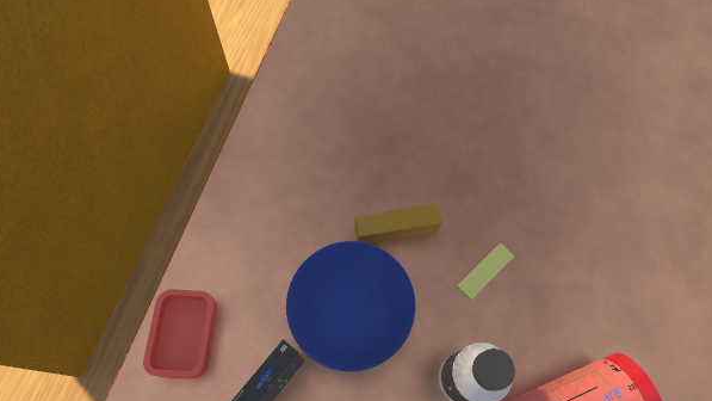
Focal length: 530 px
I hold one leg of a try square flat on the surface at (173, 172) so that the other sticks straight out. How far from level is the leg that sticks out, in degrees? About 1°
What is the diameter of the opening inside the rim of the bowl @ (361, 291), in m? About 0.116 m
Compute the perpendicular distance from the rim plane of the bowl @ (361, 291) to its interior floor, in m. About 0.037 m
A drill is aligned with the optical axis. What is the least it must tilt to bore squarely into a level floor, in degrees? About 22°
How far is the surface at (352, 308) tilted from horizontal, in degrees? About 0°
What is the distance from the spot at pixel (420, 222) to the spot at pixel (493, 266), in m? About 0.092 m
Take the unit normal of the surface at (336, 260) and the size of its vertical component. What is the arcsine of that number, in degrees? About 33°
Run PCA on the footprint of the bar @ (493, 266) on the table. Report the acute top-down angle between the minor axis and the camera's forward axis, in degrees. About 43°
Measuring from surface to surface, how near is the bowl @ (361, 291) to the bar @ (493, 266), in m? About 0.062 m
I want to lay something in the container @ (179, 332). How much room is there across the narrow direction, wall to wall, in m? About 0.043 m
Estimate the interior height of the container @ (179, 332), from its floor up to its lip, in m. About 0.015 m
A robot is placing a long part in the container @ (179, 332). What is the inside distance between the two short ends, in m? About 0.067 m
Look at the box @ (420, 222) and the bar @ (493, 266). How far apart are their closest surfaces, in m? About 0.053 m
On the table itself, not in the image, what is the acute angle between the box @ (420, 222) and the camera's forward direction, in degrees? About 75°
